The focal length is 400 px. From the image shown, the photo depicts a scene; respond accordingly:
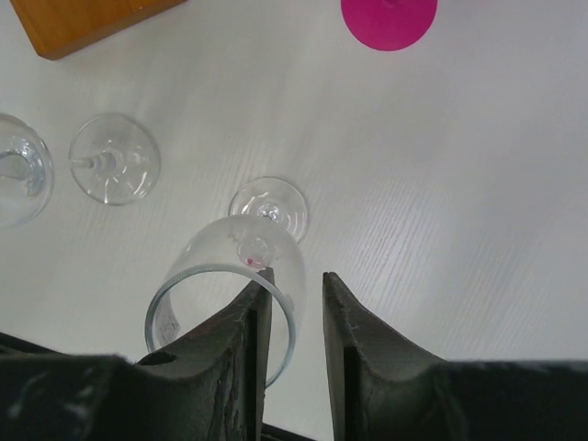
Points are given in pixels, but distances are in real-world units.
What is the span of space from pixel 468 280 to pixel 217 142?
0.245m

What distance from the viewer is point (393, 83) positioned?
31.6 cm

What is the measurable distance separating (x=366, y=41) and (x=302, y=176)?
4.62 inches

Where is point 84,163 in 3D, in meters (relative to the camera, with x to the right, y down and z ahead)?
(-0.172, -0.047, 0.331)

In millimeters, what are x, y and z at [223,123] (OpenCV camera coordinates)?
(-57, -79, 325)

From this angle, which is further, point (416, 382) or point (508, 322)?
point (508, 322)

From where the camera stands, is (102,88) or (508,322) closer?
(102,88)

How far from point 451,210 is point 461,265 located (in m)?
0.050

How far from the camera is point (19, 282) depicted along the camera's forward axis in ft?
1.162

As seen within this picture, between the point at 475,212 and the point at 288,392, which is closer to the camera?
the point at 475,212

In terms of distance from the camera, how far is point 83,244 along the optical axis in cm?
34.6

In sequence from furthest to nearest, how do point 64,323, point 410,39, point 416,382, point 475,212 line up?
point 64,323
point 475,212
point 410,39
point 416,382

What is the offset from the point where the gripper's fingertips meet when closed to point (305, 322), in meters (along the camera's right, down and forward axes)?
(0.009, 0.069, 0.204)

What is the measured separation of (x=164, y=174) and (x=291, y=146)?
0.108 metres

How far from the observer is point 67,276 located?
0.352 metres

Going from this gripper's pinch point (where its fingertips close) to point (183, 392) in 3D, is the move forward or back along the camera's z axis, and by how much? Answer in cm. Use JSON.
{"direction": "back", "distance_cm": 10.3}

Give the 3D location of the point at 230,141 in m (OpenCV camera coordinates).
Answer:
(-0.052, -0.065, 0.328)

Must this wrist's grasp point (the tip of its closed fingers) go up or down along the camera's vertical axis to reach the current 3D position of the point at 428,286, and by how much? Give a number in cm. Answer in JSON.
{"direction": "down", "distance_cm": 3.6}

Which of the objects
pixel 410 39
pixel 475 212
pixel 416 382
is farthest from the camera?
pixel 475 212

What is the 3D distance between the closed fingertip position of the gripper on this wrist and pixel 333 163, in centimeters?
19.5

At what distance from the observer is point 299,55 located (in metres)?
0.315

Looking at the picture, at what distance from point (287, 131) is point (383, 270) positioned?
0.471ft

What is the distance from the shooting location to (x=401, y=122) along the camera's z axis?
0.321 m

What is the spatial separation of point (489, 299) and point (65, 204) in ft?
1.233

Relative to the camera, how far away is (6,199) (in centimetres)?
20.1

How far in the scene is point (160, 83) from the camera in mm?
321

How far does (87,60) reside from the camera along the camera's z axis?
32.0 cm
